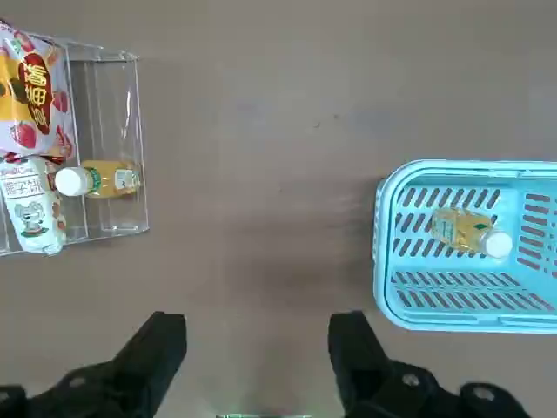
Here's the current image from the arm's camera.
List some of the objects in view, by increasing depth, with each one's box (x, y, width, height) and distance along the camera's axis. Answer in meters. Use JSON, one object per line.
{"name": "colorful snack bag", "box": [0, 21, 74, 137], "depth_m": 0.463}
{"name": "colorful snack bag", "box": [0, 156, 66, 99], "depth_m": 0.466}
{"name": "small juice bottle", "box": [55, 160, 85, 38], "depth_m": 0.492}
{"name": "small juice bottle", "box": [432, 208, 81, 50], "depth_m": 0.524}
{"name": "blue plastic basket", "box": [372, 160, 185, 174], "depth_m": 0.567}
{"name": "clear plastic container", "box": [0, 36, 149, 220], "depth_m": 0.598}

